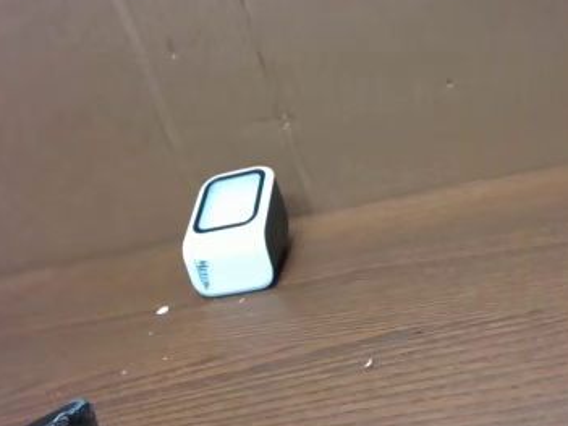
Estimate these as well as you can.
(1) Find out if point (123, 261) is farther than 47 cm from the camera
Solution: Yes.
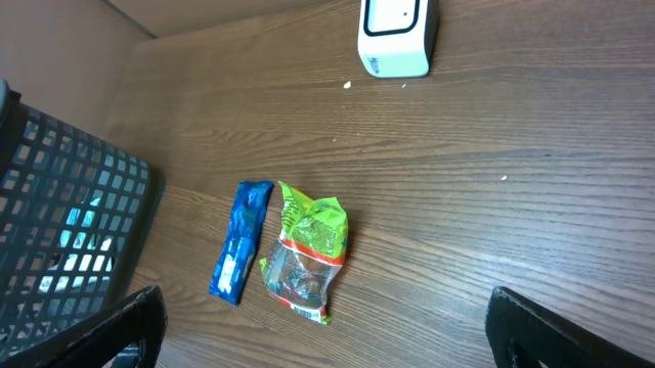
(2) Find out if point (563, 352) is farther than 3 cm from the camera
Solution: Yes.
